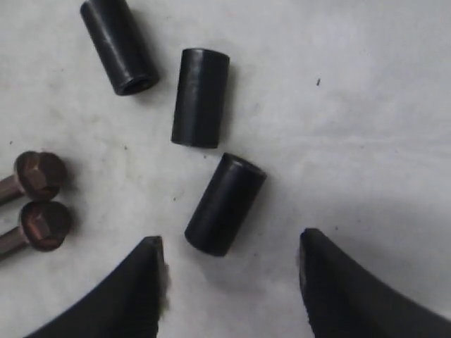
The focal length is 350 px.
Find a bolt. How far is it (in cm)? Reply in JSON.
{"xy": [38, 177], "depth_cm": 12.4}
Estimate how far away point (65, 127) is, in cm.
13.4
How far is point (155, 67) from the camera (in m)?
0.129
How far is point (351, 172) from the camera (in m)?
0.125
